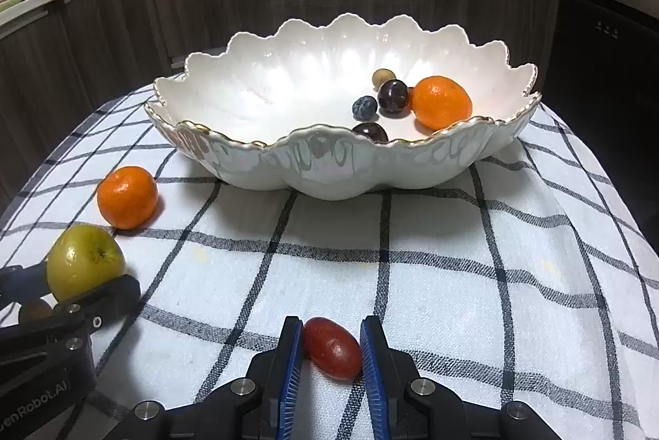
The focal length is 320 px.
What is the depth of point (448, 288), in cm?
14.4
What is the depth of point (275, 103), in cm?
28.3
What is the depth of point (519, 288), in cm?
13.7
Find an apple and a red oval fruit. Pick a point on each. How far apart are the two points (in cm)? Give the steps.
Apple: pixel (87, 257), depth ~ 12.4 cm
Red oval fruit: pixel (331, 347), depth ~ 11.6 cm
Gap in the image plane ~ 12.4 cm
Depth gap = 12.4 - 11.6 = 0.8 cm
Total distance = sqrt(gap in the image plane**2 + depth gap**2) = sqrt(12.4**2 + 0.8**2) = 12.4 cm
